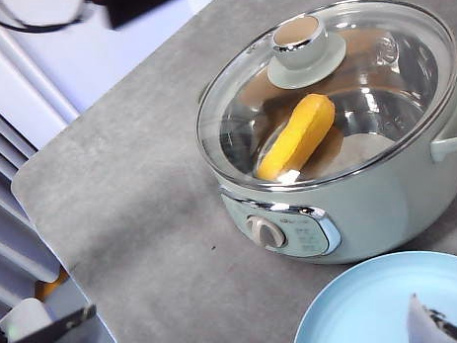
Q1. gripper axis vs the yellow corn: inside 3 cm?
A1. no

Q2. Where's the lid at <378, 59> relative to the claw, left or right?
A2. right

Q3. The plate at <358, 330> — how far ahead of the fingertips along the approach axis?
A3. about 22.2 cm

Q4. What's the left-right and up-down distance between where the gripper is pointing and the plate at <358, 330>?
A4. right: 9.1 cm, down: 15.4 cm

Q5. How far does the TCP still need to travel forward to reach the level of the lid?
A5. about 37.8 cm

Q6. How far is the yellow corn from me, looking through this camera?
A6. about 46.3 cm

